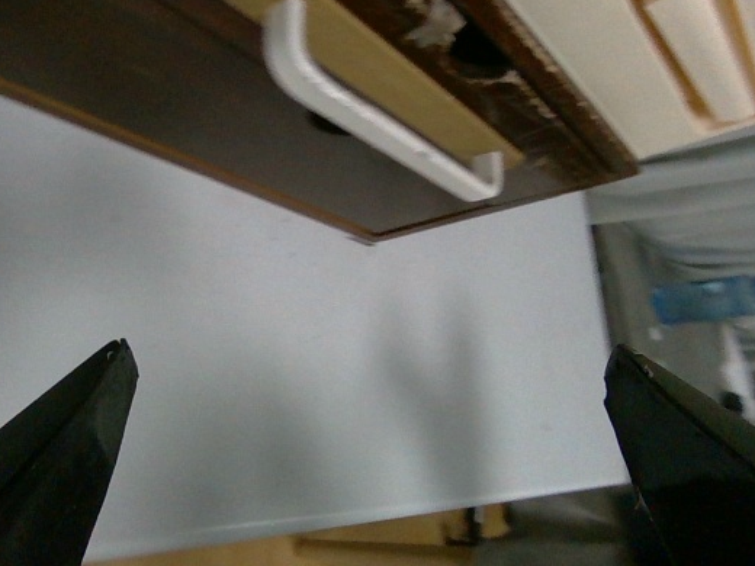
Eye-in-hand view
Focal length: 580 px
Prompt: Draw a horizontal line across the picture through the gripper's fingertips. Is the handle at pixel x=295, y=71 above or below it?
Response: above

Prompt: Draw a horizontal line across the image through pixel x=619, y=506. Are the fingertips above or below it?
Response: above

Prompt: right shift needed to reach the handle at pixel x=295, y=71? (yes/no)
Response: no

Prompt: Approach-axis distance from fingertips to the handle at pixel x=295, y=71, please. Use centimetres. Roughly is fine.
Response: around 13 cm

